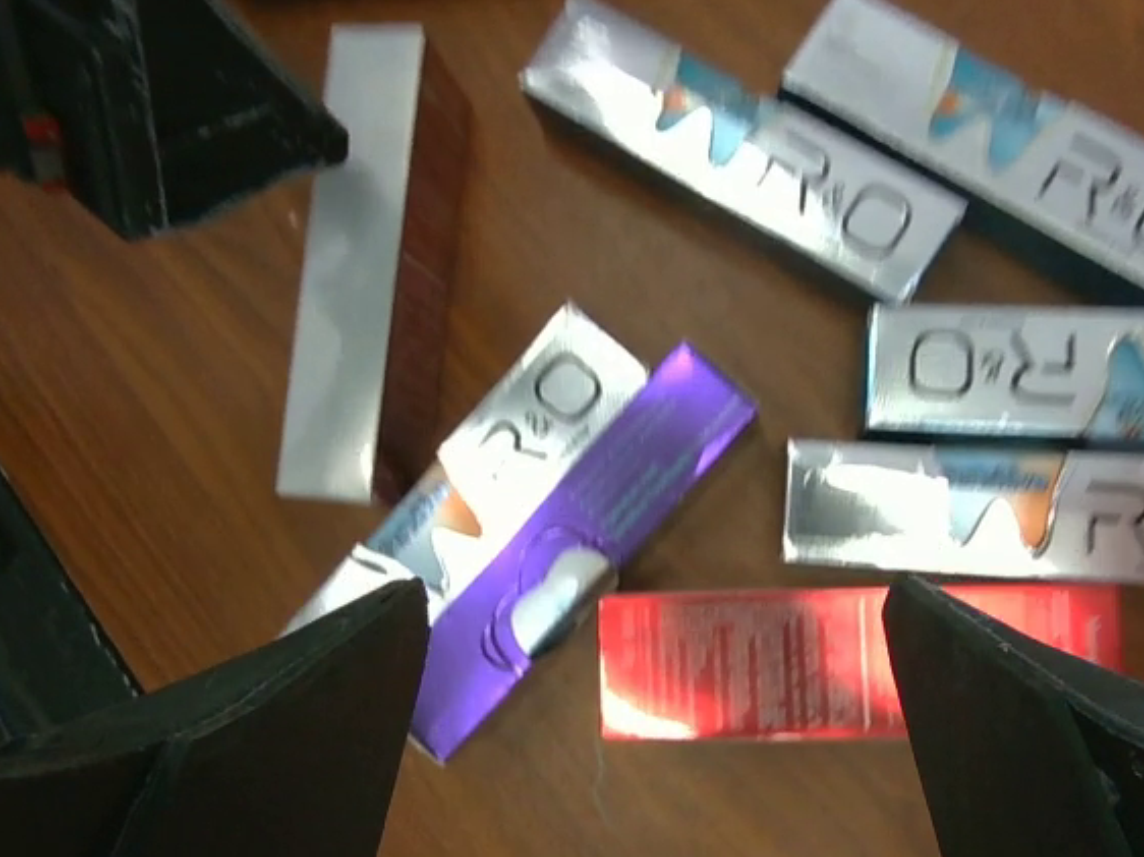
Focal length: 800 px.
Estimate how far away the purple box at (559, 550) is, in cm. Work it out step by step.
Physical size ≈ 3.9 cm
Opposite edges: (528, 522), (603, 588)
Size in the image = √((603 − 528)² + (588 − 522)²) = 100 px
Distance = focal length × physical size ÷ size in the image = 800 × 3.9 ÷ 100 = 31.2 cm
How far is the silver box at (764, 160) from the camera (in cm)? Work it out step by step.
Physical size ≈ 18.3 cm
Opposite edges: (548, 37), (933, 257)
Size in the image = √((933 − 548)² + (257 − 37)²) = 443 px
Distance = focal length × physical size ÷ size in the image = 800 × 18.3 ÷ 443 = 33.0 cm
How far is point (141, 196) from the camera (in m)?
0.208
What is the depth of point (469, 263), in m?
0.372
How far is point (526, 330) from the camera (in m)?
0.367
